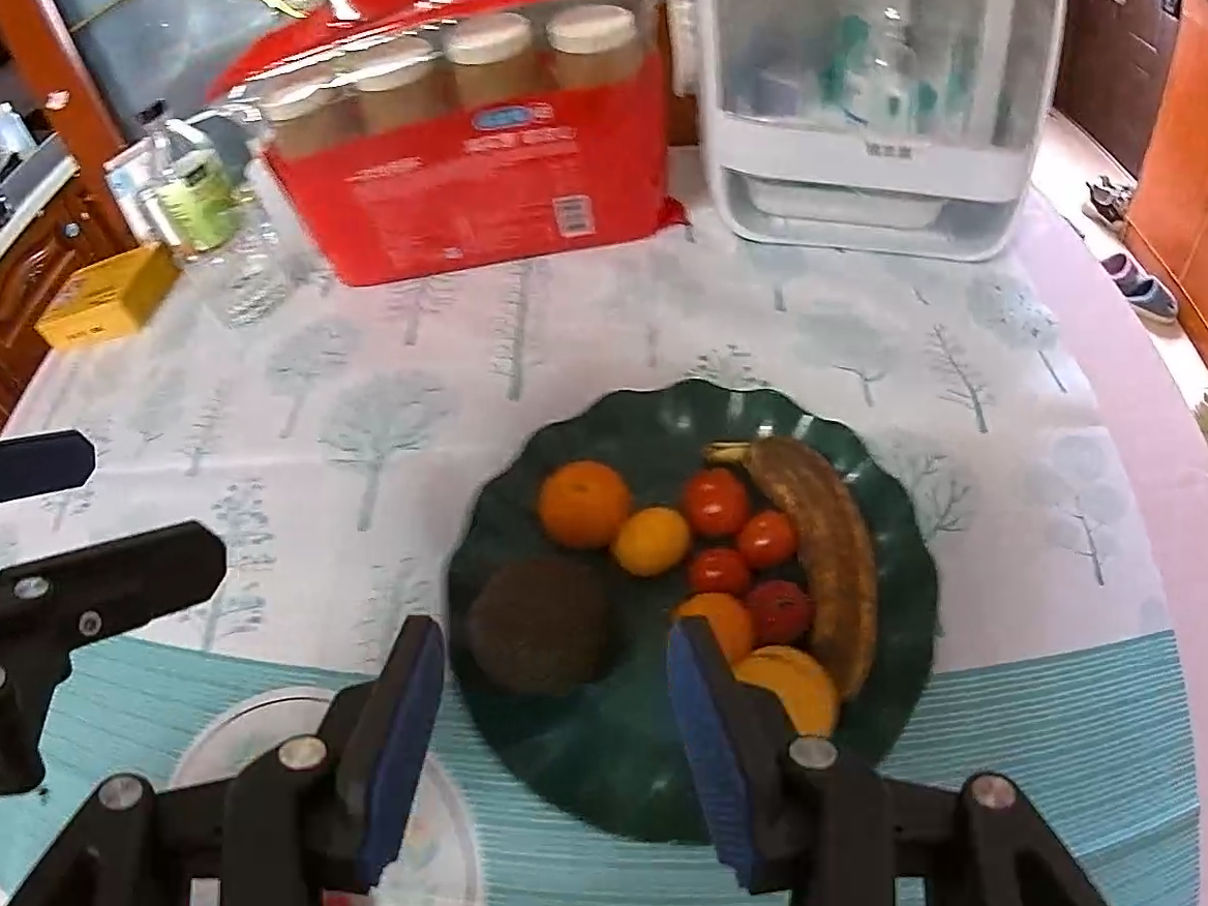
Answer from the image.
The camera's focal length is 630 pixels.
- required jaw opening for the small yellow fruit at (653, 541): 1.5 inches
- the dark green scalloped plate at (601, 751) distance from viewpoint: 10.5 inches
